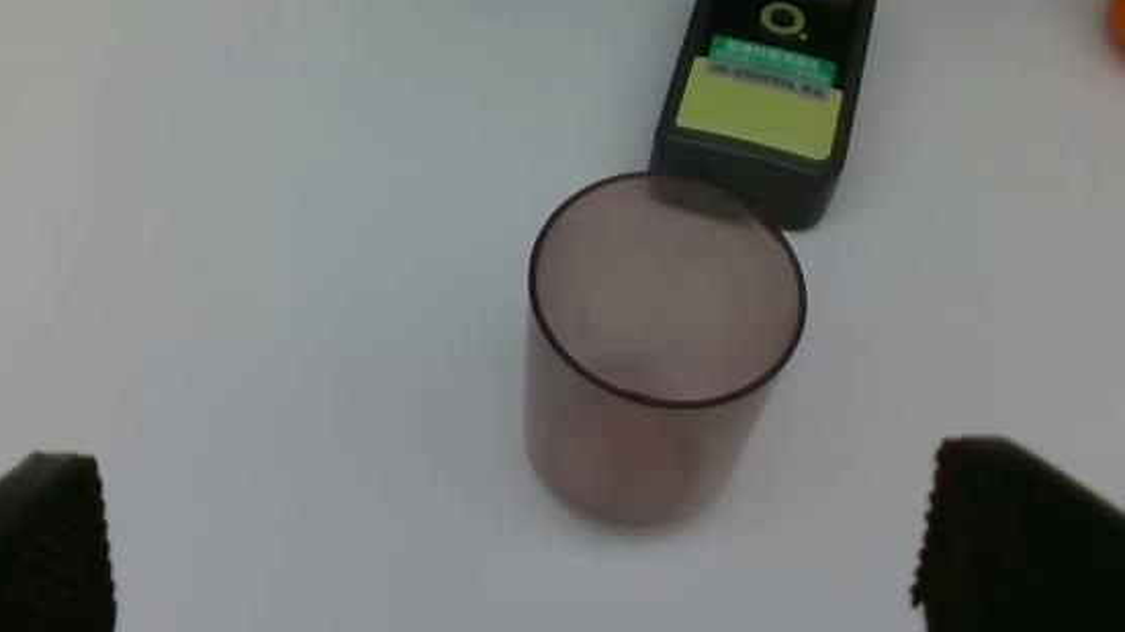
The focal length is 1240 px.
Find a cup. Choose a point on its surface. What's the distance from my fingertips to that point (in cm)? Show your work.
Where the fingertips would meet: pixel (515, 487), depth ≈ 12.4 cm
Cup: pixel (667, 297), depth ≈ 36.2 cm
Ahead = object depth − fingertip depth = 36.2 − 12.4 = 23.8 cm
Right of the fingertips ≈ 5.1 cm
Down from the fingertips ≈ 0.3 cm
Distance = √(ahead² + right² + down²) = √(23.8² + 5.1² + 0.3²) = 24.3 cm
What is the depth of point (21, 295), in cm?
42.2
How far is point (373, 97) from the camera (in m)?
0.476
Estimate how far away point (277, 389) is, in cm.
40.3
